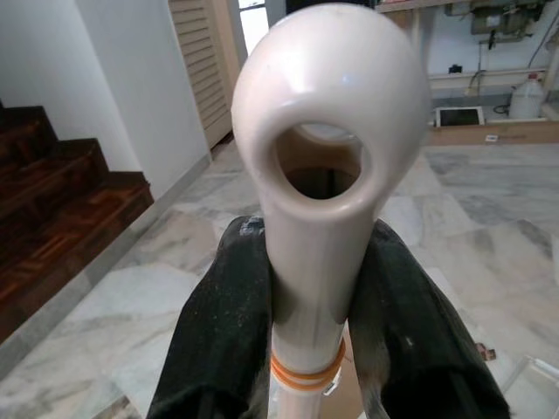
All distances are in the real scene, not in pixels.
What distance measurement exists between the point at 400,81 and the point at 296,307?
0.051 meters

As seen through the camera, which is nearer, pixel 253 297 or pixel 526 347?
pixel 253 297

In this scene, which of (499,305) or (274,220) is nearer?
(274,220)

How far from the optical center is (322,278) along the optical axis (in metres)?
0.071

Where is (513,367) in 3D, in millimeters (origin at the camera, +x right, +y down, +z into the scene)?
(541, 372, 837)

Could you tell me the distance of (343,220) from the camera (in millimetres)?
60

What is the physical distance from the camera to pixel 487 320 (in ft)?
3.081

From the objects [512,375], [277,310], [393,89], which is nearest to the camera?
[393,89]

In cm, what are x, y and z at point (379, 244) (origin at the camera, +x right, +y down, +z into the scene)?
(2.1, 0.8, 7.7)

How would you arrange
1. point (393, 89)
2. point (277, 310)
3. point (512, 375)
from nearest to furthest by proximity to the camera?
point (393, 89), point (277, 310), point (512, 375)

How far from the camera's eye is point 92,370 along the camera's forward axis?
0.996m

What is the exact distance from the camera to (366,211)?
0.200 feet

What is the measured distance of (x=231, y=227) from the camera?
0.359 feet

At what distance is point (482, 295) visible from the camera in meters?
1.005

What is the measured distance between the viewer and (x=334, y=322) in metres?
0.085

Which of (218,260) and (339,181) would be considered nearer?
(339,181)

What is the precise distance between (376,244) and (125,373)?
109.6 cm

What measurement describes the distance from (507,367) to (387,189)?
3.293 feet

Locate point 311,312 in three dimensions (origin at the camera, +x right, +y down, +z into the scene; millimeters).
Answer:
(6, 23, 80)

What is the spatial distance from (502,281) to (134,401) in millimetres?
1062

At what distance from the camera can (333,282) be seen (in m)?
0.073

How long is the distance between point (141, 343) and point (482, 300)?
98.3 centimetres

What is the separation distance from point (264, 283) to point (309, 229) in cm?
1.6
